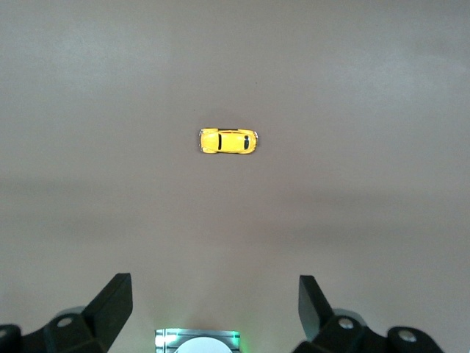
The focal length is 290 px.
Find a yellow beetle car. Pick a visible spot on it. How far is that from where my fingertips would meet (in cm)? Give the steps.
Where the fingertips would meet: at (218, 281), depth ≈ 16.4 cm
Yellow beetle car: at (240, 141), depth ≈ 53.7 cm
Ahead = object depth - fingertip depth = 53.7 - 16.4 = 37.3 cm
Right of the fingertips ≈ 1.8 cm
Down from the fingertips ≈ -12.8 cm
Distance = √(ahead² + right² + down²) = √(37.3² + 1.8² + (-12.8)²) = 39.5 cm
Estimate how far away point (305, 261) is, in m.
0.63
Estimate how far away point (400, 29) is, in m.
0.52
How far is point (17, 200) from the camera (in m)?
0.57
